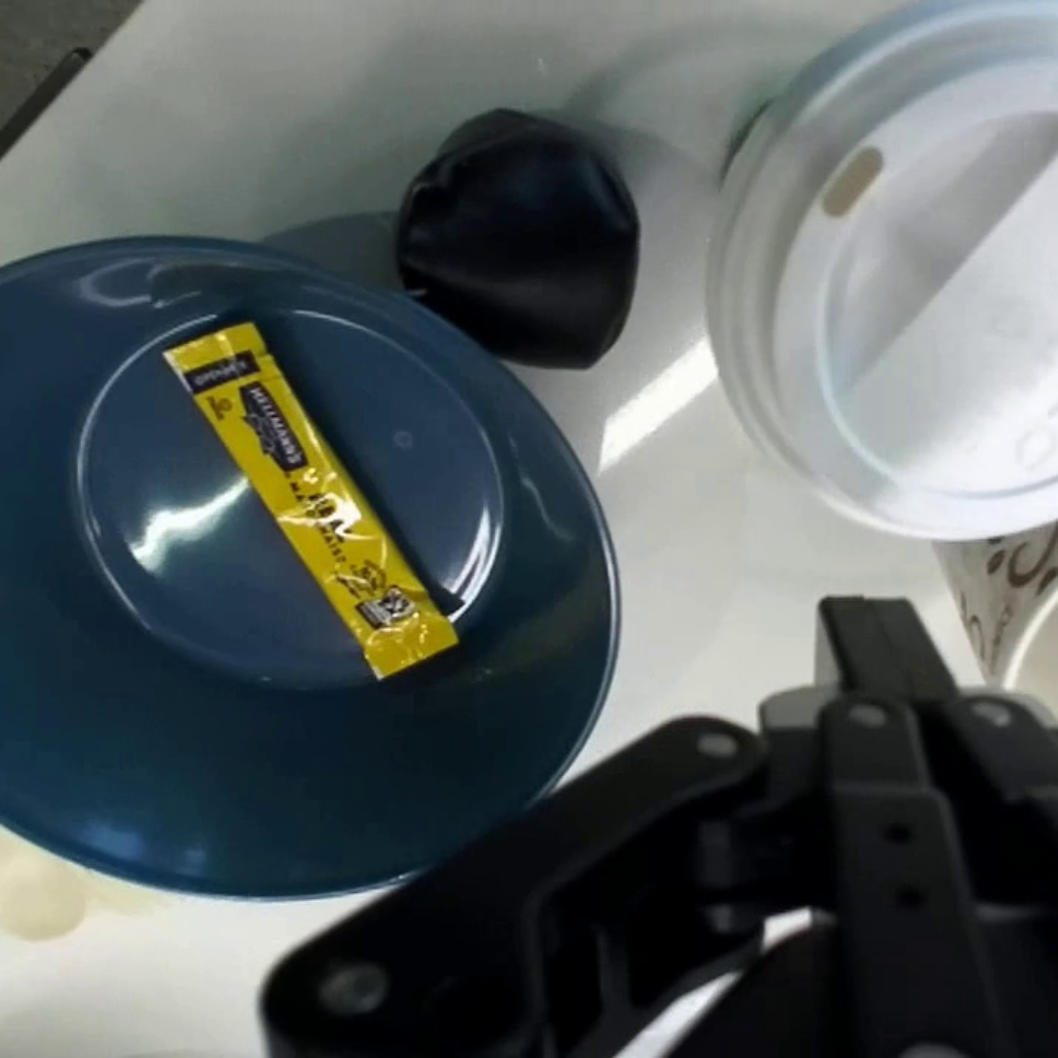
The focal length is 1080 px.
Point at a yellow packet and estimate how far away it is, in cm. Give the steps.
Location: (313, 500)
Opposite edges: (206, 336), (419, 662)
Apparent size = √((419 - 206)² + (662 - 336)²) = 389 px
Actual size ≈ 10.6 cm
Depth = focal length · actual size / apparent size = 1080 · 10.6 / 389 = 29.4 cm
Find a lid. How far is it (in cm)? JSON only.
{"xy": [994, 293], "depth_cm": 16.7}
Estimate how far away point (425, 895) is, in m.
0.096
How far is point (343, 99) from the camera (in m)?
0.254
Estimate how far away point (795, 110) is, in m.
0.164
